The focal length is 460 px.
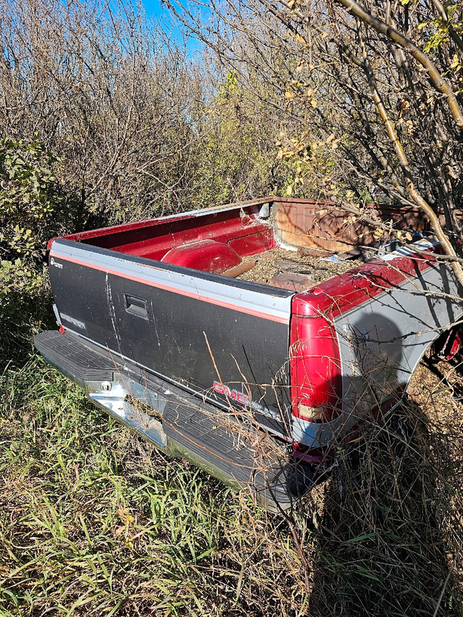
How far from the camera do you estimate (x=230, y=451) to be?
238 centimetres

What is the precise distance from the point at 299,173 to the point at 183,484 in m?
1.98

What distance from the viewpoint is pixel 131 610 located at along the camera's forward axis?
2.20m

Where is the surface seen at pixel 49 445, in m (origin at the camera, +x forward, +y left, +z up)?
(3.32, 1.33, -1.00)

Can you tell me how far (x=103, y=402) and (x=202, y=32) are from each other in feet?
14.3

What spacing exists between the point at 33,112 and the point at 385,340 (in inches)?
220

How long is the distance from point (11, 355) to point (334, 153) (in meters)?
3.68

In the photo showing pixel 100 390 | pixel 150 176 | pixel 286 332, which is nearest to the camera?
pixel 286 332

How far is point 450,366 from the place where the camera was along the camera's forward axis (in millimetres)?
3798

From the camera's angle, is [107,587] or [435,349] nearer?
[107,587]

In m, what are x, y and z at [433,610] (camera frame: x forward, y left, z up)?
(1.97, -0.88, -1.32)

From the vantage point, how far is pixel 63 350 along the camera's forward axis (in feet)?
11.5

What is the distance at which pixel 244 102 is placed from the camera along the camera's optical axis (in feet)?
23.1

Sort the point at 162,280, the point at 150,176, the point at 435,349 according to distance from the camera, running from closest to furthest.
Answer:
the point at 162,280 < the point at 435,349 < the point at 150,176

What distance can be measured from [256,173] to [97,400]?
6.05 meters

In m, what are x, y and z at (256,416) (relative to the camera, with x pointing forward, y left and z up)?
(2.47, -0.14, -0.59)

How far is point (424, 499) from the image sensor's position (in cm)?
224

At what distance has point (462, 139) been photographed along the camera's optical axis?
11.4ft

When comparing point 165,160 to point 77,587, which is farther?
point 165,160

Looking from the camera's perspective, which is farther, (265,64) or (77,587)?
(265,64)

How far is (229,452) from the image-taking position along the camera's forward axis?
237 centimetres

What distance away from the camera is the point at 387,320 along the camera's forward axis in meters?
2.45

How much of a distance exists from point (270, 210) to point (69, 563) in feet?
12.9
